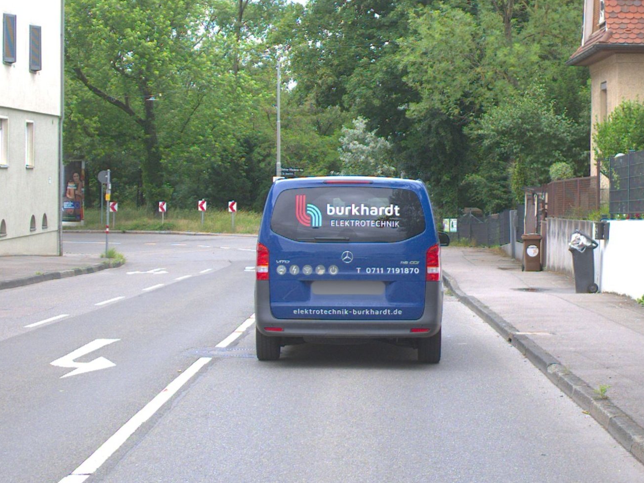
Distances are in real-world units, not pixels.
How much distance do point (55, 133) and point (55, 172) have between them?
1248mm

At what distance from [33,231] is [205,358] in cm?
3535

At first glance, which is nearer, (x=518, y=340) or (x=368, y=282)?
(x=368, y=282)

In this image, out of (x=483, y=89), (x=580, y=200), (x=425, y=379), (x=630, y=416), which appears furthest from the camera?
(x=483, y=89)

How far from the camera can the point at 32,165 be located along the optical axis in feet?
170

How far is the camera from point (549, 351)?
1770cm

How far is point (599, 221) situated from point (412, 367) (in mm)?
17775

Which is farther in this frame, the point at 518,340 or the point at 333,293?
the point at 518,340

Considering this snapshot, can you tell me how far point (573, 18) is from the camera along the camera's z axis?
5083cm

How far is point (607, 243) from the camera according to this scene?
31.2 metres

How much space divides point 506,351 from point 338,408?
236 inches

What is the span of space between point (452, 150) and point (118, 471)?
55.5 meters

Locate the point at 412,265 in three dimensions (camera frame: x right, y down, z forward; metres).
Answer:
(0.85, 0.22, 15.92)

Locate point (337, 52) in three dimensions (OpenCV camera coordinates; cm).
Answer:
(62, -723, 6546)

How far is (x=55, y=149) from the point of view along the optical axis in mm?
55289

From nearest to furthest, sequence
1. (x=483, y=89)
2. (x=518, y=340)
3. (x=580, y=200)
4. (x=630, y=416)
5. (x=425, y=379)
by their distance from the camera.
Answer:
(x=630, y=416), (x=425, y=379), (x=518, y=340), (x=580, y=200), (x=483, y=89)

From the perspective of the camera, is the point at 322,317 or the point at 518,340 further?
the point at 518,340

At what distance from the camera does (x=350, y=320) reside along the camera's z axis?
1598 centimetres

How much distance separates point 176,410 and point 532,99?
117ft

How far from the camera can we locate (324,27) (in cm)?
6457

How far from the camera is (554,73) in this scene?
49431mm

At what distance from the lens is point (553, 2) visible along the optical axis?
166 ft

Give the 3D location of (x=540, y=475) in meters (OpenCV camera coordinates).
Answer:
(1.33, 1.42, 10.36)
